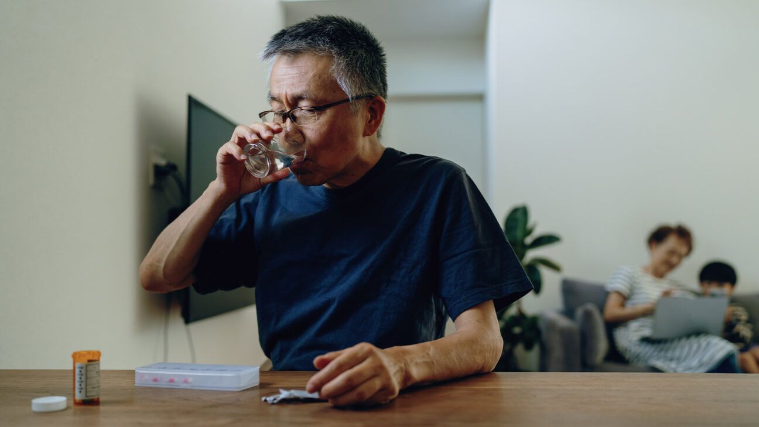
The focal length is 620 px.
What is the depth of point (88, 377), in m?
0.85
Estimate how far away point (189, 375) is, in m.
0.96
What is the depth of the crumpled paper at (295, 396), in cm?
84.8
